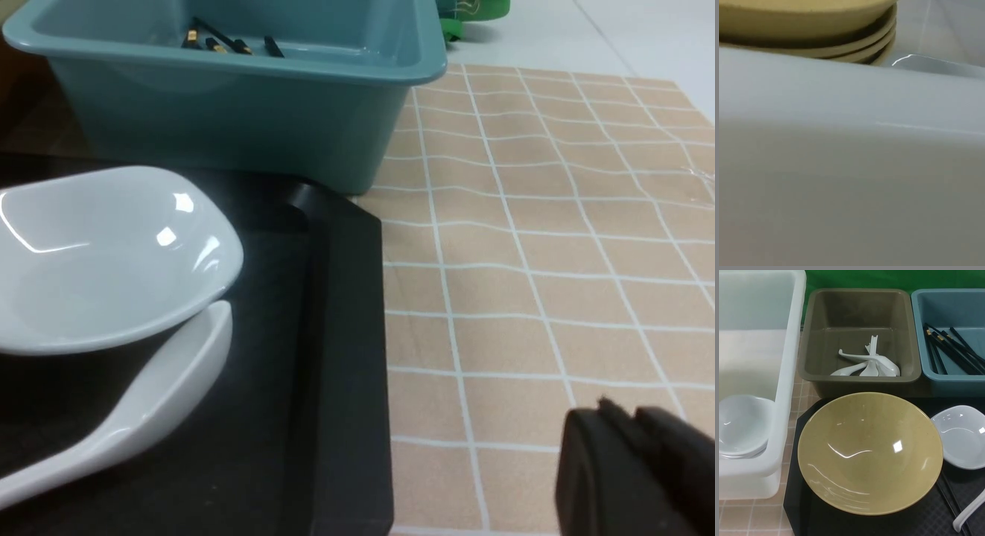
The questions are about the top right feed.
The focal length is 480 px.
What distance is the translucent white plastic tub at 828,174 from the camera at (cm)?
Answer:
16.6 centimetres
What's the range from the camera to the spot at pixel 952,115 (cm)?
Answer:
15.9 centimetres
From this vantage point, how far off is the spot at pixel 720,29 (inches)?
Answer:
8.2 inches
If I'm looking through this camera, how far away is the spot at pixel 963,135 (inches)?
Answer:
6.2 inches
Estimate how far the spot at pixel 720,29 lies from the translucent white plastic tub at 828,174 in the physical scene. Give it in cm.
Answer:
8.6 centimetres
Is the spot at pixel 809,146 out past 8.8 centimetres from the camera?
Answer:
yep
